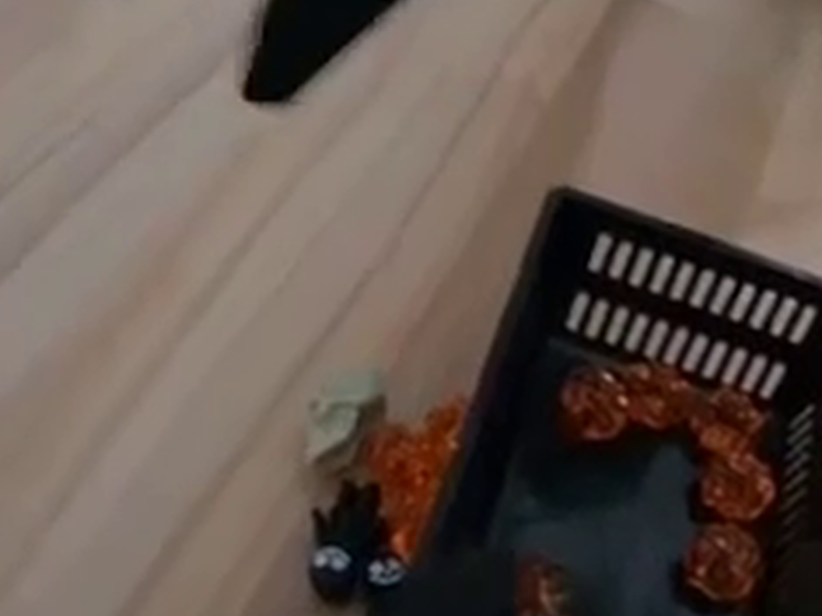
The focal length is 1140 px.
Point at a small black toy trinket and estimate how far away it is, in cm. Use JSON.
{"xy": [348, 523], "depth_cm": 31.5}
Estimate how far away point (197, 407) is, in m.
0.334
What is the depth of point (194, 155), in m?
0.398
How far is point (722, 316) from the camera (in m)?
0.370
